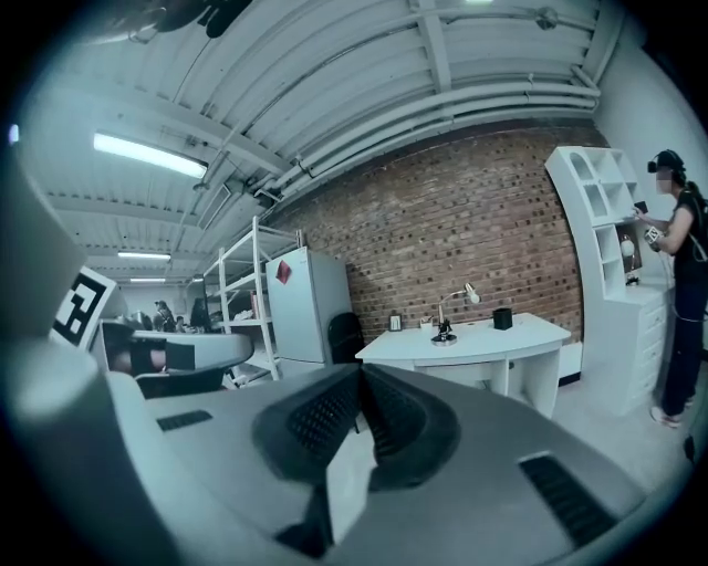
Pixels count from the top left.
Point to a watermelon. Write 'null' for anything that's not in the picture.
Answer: null
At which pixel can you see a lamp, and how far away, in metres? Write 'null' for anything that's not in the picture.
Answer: x=445, y=328, 0.90 metres
